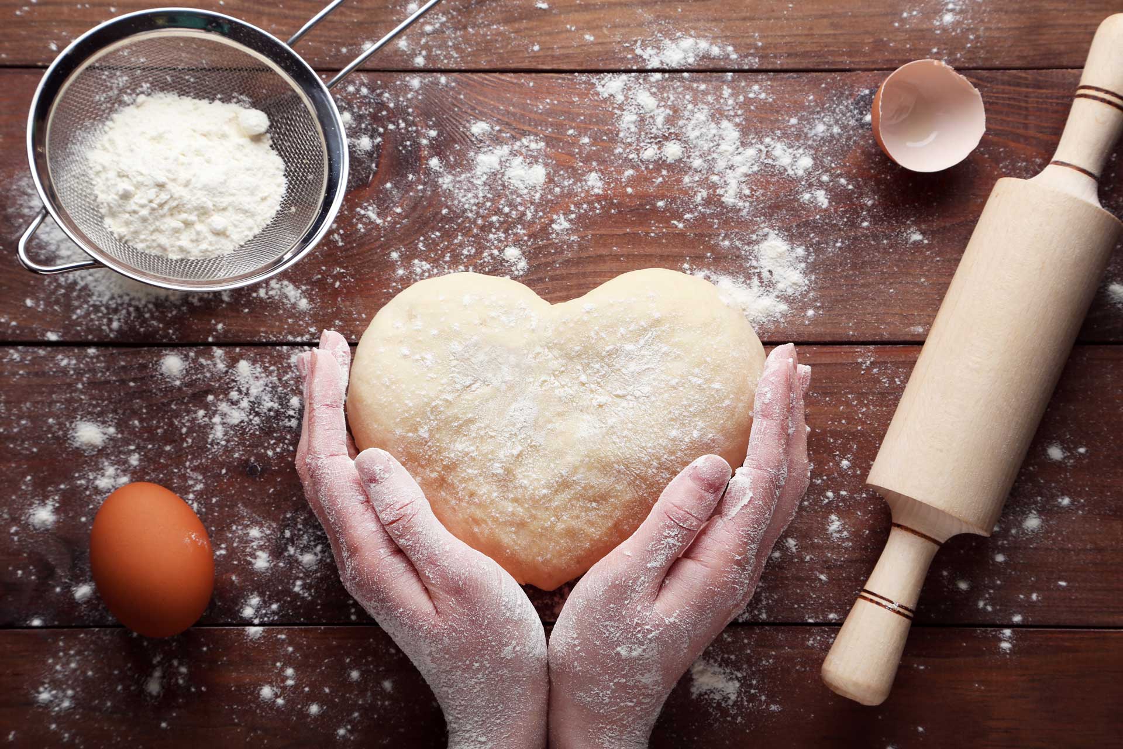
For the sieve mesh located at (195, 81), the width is 110 millimeters.
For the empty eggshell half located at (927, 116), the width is 44 millimeters.
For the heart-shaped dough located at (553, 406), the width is 147 millimeters.
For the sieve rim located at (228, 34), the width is 121 millimeters.
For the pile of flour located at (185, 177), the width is 73 millimeters.
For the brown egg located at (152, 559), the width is 43 millimeters.
